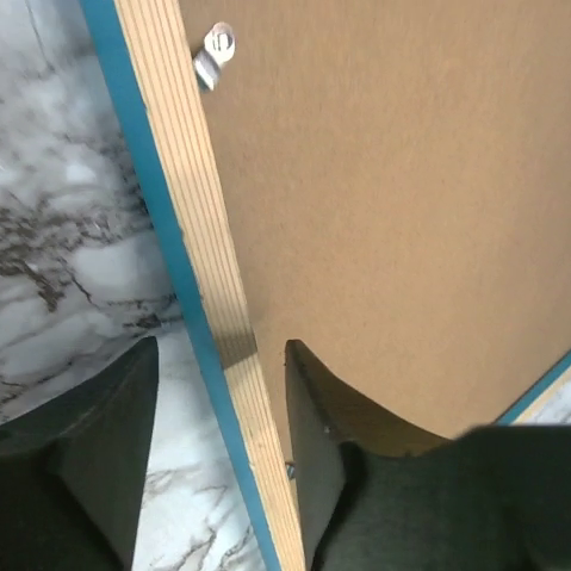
Is the gripper's aim off the brown backing board seen at [417, 153] by no more than 5 centimeters? Answer in JSON.

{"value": false}

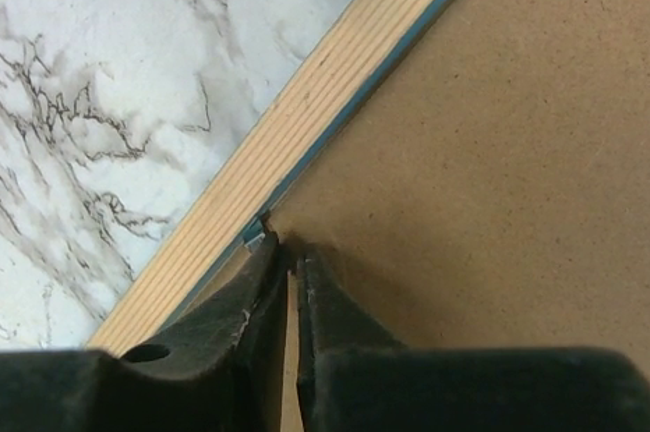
Is the gripper's aim off the brown backing board seen at [543, 186] by no more than 3.1 centimeters? Answer in JSON.

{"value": false}

